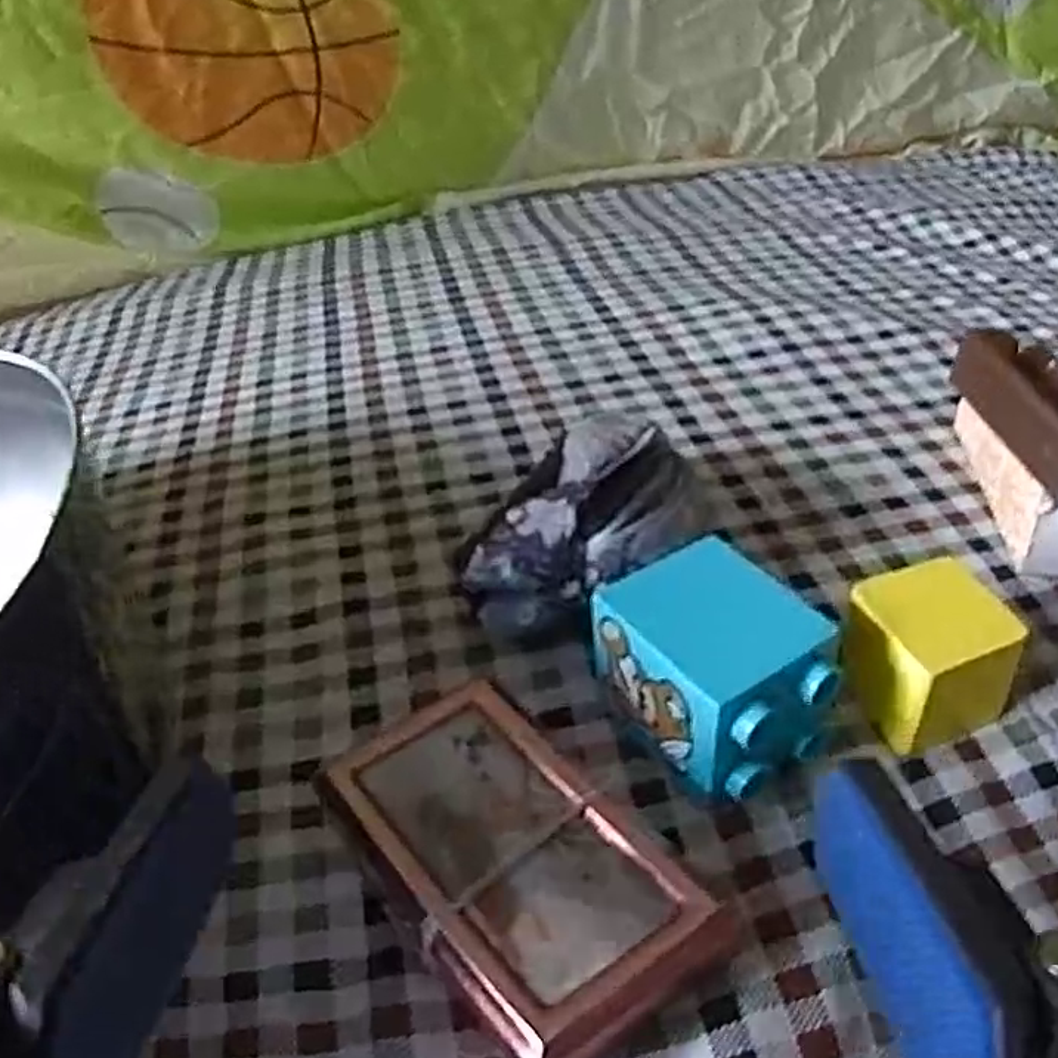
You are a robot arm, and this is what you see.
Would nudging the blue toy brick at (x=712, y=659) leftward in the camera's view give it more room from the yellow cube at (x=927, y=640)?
yes

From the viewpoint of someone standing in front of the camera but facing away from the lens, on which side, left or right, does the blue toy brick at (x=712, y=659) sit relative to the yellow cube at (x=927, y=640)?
left

